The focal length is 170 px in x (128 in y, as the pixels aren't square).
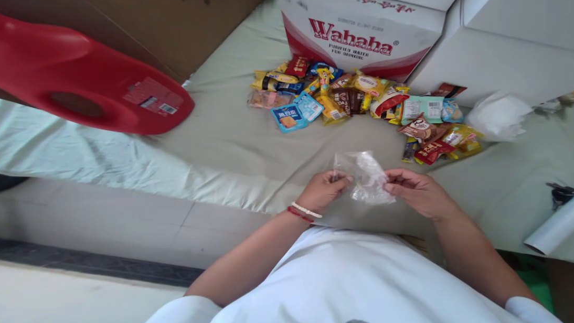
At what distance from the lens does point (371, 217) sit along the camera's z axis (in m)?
0.339

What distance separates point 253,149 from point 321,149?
160mm

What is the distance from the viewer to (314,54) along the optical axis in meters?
0.417

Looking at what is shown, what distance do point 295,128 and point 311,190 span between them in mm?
222

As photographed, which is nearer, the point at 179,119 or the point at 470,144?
the point at 470,144

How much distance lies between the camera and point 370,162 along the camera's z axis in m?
0.271

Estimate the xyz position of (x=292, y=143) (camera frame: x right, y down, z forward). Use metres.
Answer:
(0.016, -0.059, 0.422)

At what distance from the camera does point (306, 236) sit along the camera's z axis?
39.6 cm

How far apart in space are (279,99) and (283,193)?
1.029ft

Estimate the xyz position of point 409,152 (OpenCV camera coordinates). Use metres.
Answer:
(0.297, -0.029, 0.344)

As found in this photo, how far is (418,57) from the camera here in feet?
0.942

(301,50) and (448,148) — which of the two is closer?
(448,148)

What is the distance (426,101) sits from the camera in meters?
0.327

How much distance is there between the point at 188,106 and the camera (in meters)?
0.481

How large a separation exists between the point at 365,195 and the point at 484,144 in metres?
0.391

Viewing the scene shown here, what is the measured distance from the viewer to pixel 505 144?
0.278 metres

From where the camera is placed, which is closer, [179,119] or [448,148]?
[448,148]

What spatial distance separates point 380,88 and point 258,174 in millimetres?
389

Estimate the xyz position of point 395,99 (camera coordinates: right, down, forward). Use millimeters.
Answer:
(257, -201, 336)

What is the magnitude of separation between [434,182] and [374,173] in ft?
0.327

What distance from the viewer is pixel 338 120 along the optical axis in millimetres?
399
